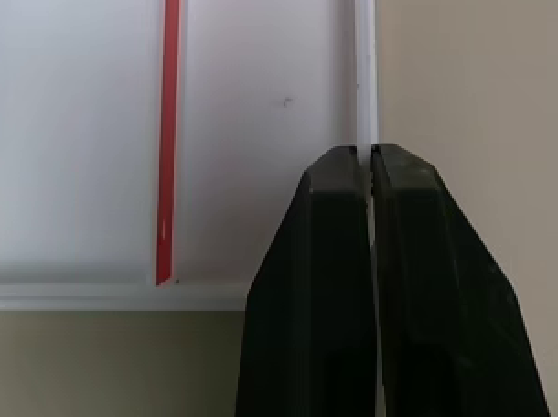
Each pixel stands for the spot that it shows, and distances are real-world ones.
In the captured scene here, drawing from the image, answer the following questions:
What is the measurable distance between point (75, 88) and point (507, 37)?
83mm

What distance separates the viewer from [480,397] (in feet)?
0.228

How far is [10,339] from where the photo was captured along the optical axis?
13.4cm

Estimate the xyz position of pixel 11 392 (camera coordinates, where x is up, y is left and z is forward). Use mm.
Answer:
(-32, 48, 134)

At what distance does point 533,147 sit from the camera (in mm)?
131

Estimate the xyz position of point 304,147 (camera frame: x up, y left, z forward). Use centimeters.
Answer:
(1.1, -0.5, 13.0)

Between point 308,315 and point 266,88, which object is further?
point 266,88

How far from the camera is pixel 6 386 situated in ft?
0.441

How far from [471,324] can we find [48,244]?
0.273 feet

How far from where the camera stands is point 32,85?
0.137 metres

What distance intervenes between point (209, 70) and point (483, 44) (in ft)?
0.172

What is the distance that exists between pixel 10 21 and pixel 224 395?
0.082 meters

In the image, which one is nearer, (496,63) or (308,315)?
(308,315)

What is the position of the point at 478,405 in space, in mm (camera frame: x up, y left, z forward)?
(-18, -19, 69)

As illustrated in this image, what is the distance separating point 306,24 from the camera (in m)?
0.133

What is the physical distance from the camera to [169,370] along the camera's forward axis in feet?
0.432

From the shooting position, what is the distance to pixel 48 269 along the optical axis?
0.132 metres

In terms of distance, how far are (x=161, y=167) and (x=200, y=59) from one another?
0.071 ft

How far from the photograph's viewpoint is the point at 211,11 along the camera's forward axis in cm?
13.6

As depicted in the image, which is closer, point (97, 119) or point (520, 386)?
point (520, 386)
